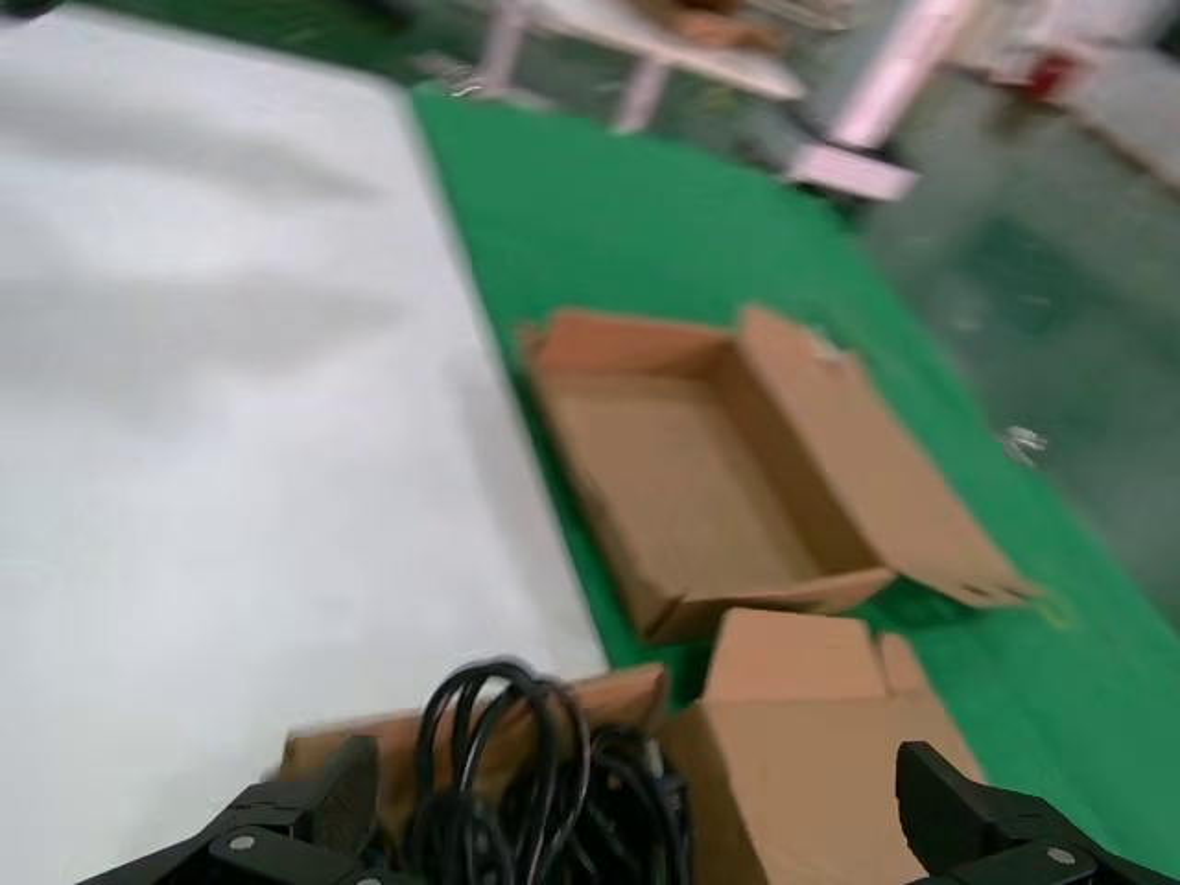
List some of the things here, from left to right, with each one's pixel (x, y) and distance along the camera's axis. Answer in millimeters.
1. black coiled cable: [603, 806], 316 mm
2. brown cardboard box: [637, 697], 360 mm
3. brown cardboard box: [762, 465], 583 mm
4. brown cardboard box: [788, 755], 370 mm

